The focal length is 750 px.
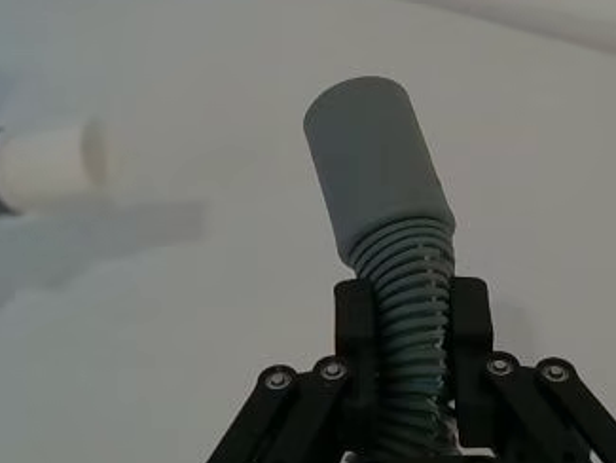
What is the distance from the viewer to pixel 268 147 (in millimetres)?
372

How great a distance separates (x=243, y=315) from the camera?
309 millimetres

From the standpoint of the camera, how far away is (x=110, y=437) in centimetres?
28.2

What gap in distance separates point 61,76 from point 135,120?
3.07 inches

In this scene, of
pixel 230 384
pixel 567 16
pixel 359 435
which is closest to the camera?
pixel 359 435

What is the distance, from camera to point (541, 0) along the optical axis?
40.0 cm

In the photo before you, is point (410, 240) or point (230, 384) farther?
point (230, 384)

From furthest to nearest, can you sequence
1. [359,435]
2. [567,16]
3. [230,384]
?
[567,16], [230,384], [359,435]

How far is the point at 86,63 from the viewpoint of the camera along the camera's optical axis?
18.08 inches

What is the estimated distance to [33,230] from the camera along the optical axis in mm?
379

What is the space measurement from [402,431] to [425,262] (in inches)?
1.47

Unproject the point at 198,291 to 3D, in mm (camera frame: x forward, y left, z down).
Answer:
(323, 46, 25)

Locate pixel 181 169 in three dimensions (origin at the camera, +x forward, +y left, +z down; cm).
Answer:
(37.7, 6.2, -3.1)

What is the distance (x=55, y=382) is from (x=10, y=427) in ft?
0.074

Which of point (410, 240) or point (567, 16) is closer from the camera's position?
point (410, 240)

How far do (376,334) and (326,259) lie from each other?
0.156 m

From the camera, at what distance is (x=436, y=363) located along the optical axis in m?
0.161

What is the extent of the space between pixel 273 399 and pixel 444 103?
0.245 meters

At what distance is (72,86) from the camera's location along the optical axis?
44.6 centimetres

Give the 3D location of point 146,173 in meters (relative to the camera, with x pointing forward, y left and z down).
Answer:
(0.383, 0.080, -0.029)

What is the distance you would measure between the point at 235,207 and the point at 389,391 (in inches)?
7.90

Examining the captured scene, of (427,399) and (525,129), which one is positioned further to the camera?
(525,129)

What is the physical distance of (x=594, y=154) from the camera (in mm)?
323
